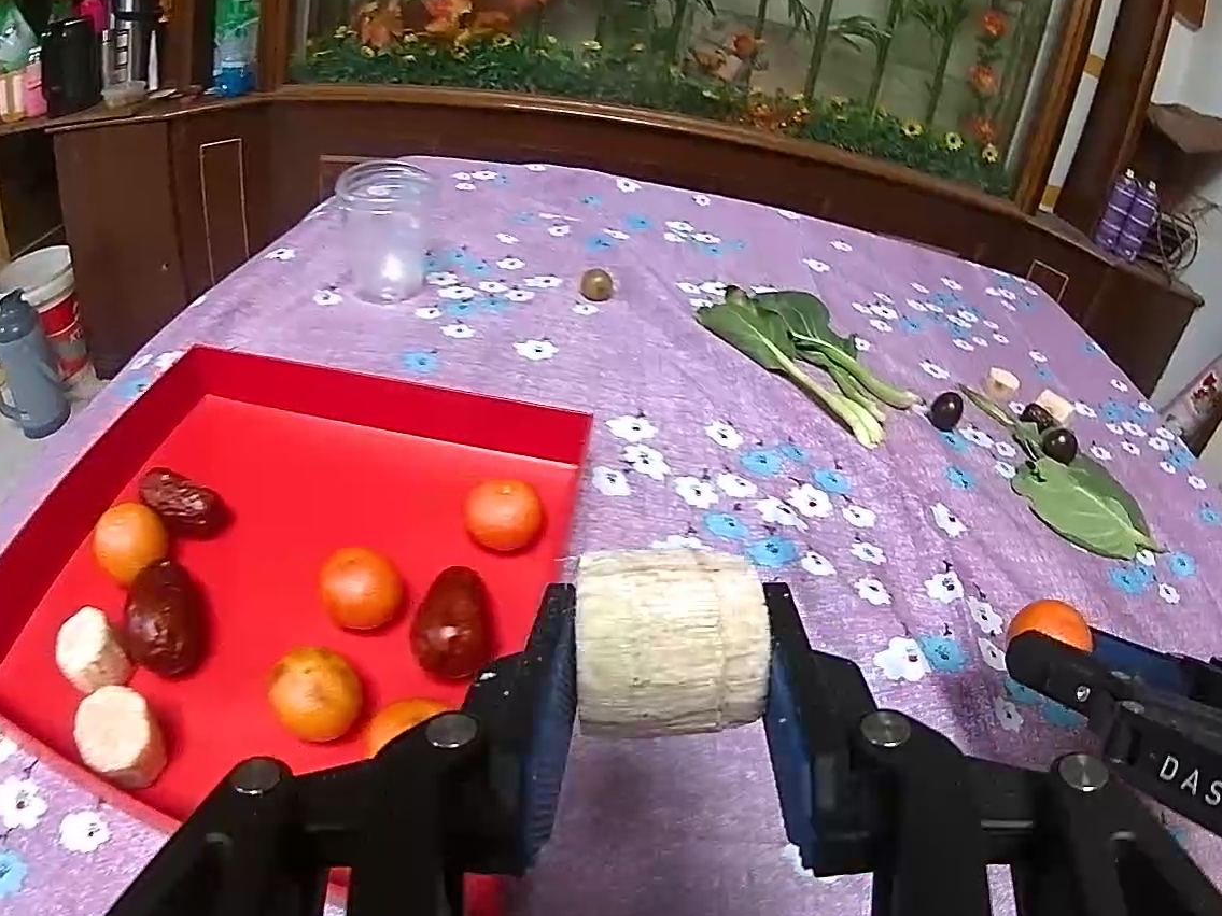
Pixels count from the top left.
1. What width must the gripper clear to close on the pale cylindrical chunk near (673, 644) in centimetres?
To grasp the pale cylindrical chunk near (673, 644), the gripper must open about 3.0 cm.
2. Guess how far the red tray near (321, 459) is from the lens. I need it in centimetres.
In this image, the depth of the red tray near (321, 459) is roughly 29.5 cm.
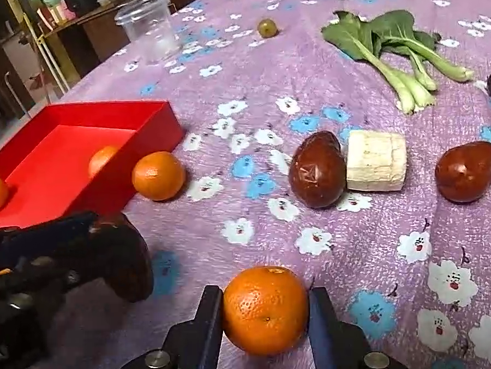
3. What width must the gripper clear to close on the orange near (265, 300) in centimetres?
To grasp the orange near (265, 300), the gripper must open about 2.9 cm.
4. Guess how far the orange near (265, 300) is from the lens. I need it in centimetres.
In this image, the depth of the orange near (265, 300) is roughly 10.5 cm.
